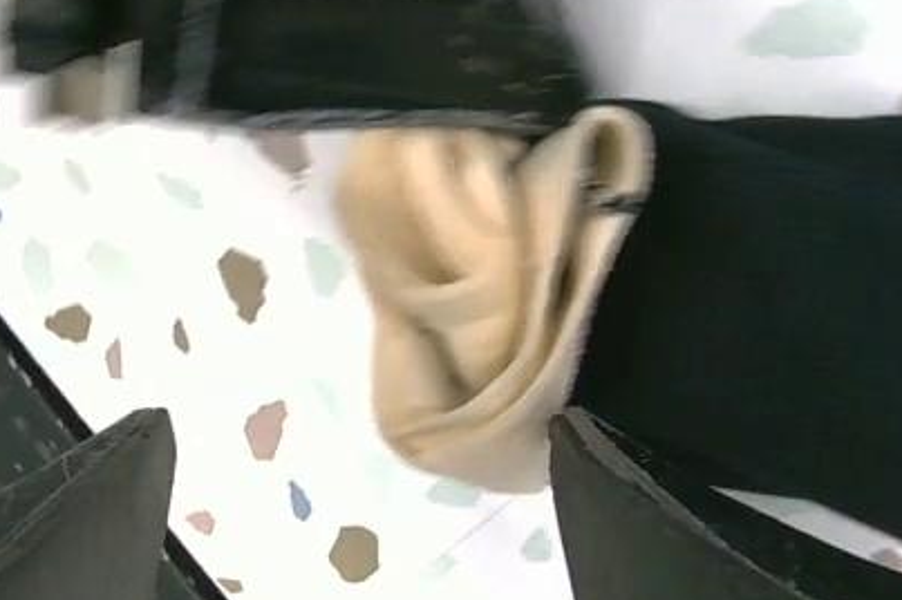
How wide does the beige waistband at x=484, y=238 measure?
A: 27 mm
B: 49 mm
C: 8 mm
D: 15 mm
B
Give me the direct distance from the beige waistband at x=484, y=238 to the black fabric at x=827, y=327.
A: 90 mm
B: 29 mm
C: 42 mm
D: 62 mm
D
